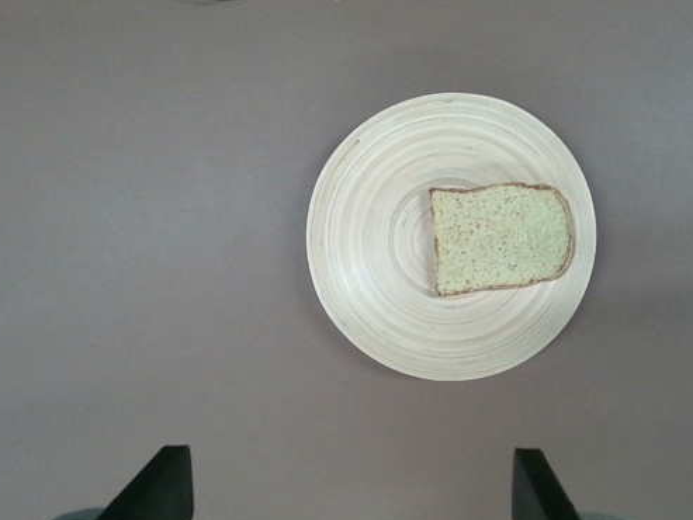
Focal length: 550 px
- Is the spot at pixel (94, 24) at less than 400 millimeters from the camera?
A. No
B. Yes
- A
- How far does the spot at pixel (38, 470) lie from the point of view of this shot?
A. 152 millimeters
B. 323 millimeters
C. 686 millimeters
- C
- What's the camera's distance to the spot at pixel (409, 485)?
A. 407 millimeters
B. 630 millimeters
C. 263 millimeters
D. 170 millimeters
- B
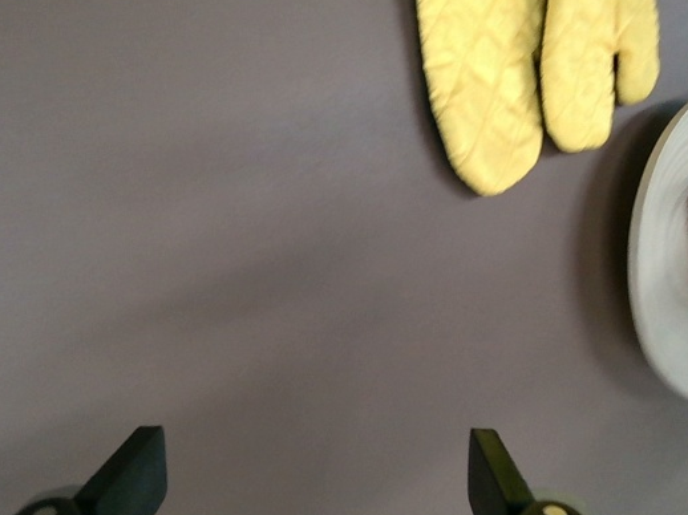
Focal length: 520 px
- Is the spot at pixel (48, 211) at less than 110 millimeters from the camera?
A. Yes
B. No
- B
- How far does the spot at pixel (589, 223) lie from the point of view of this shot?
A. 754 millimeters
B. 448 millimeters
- B
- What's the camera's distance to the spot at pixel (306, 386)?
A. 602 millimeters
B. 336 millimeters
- B
